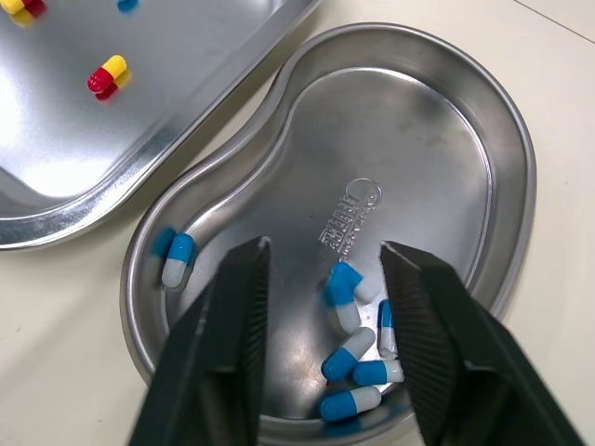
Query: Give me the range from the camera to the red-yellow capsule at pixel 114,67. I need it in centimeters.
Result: 16.4
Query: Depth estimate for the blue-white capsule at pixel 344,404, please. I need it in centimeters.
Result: 11.6
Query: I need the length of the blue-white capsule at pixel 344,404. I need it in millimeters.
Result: 20
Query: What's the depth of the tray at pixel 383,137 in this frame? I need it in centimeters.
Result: 17.3
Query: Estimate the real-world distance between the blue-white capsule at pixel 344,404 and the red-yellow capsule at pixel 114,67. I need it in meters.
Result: 0.170
